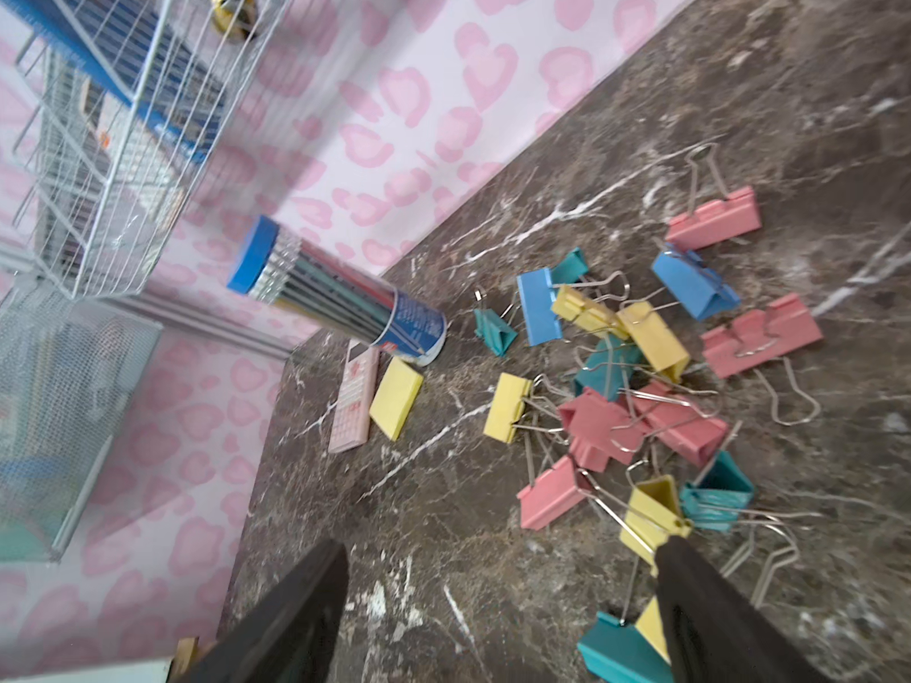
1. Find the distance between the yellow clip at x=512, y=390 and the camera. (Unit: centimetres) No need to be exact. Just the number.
32
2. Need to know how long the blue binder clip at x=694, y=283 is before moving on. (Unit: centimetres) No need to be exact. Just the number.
5
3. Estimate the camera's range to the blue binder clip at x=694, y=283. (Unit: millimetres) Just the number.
231
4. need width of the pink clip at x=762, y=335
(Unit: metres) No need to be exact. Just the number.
0.03
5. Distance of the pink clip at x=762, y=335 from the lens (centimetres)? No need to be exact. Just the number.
20
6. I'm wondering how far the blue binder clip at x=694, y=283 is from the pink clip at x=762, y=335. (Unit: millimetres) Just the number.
48
